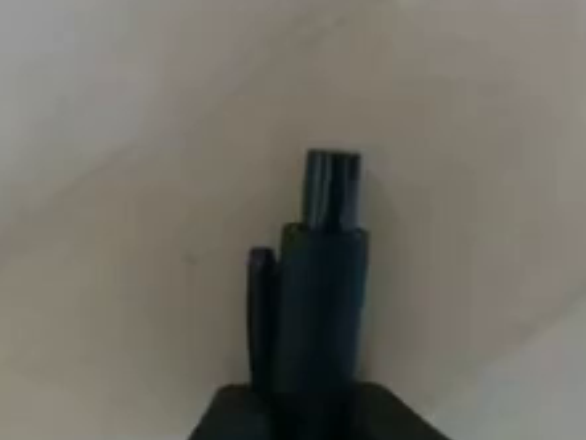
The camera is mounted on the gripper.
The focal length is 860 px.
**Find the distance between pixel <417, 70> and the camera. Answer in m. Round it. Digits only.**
0.09

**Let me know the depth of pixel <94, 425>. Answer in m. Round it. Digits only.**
0.10

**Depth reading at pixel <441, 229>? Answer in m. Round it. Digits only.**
0.10

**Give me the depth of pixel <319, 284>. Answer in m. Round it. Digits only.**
0.09

